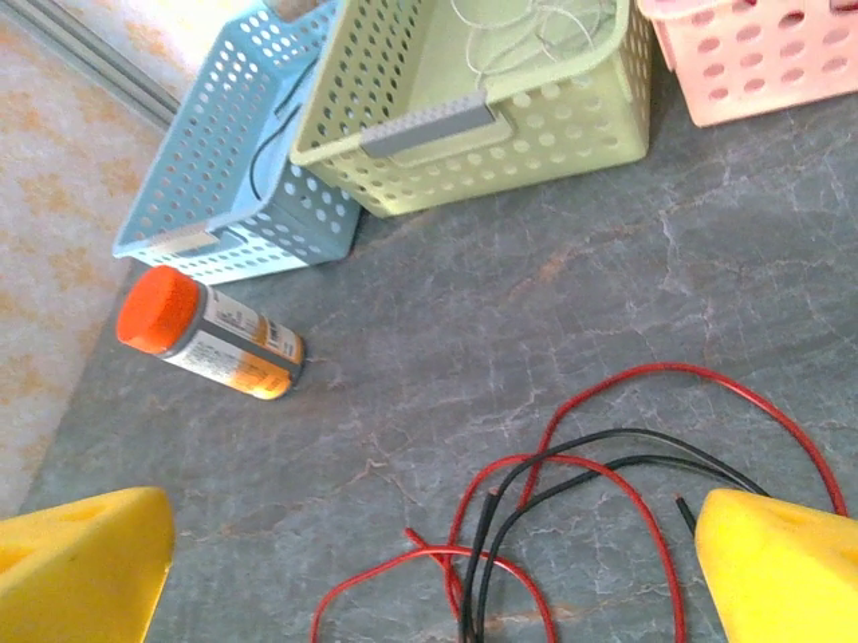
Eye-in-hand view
After spinning the image half a turn, is the pink basket @ x=746, y=56 on the left-hand side? Answer in JSON. Answer: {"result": "yes"}
If the wrist turned the camera toward the pink basket @ x=746, y=56, would it be turning left or right? Answer in JSON. Answer: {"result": "right"}
